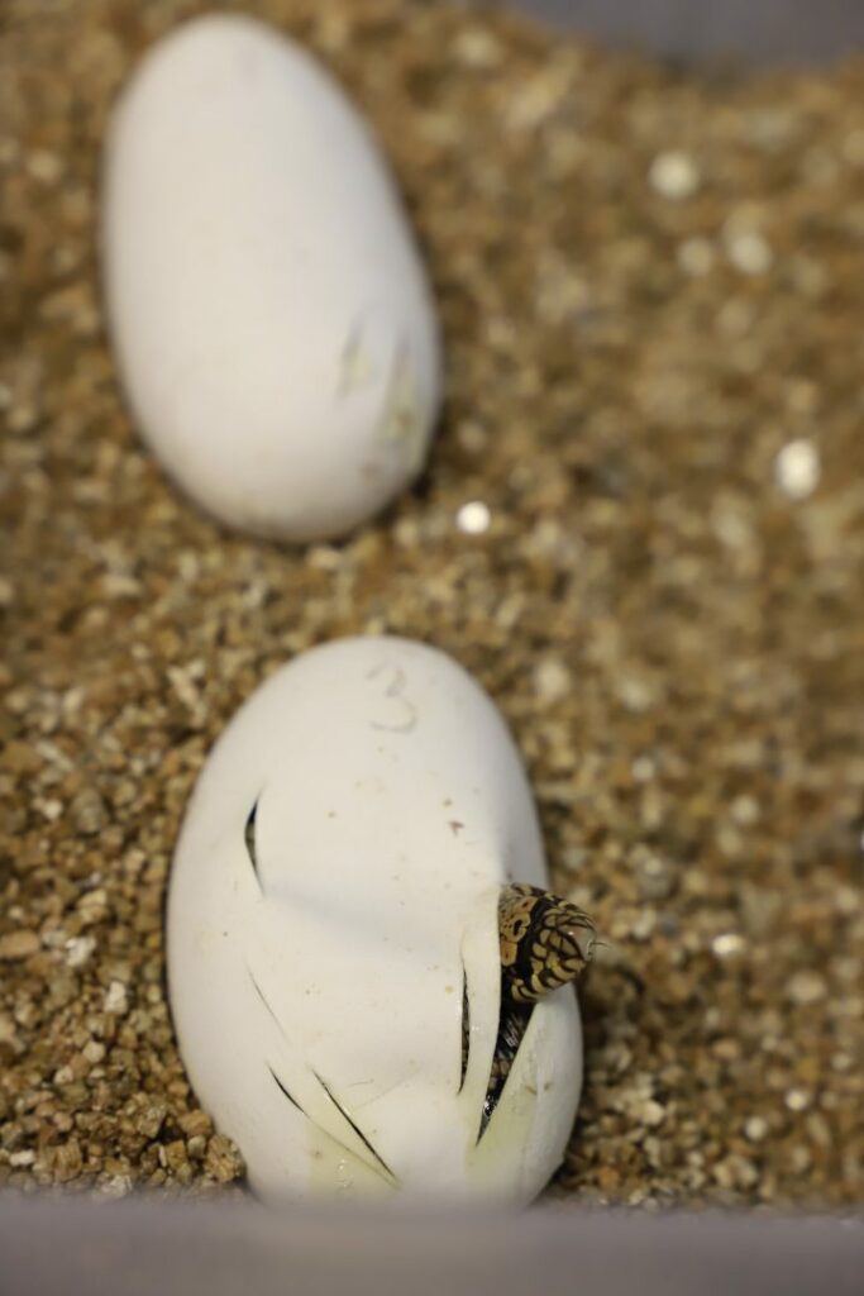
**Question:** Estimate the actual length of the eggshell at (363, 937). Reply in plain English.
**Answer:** At its longest, the eggshell at (363, 937) measures roughly 8.1cm.

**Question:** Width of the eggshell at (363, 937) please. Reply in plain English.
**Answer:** The span of the eggshell at (363, 937) from edge to edge is 5.6cm.

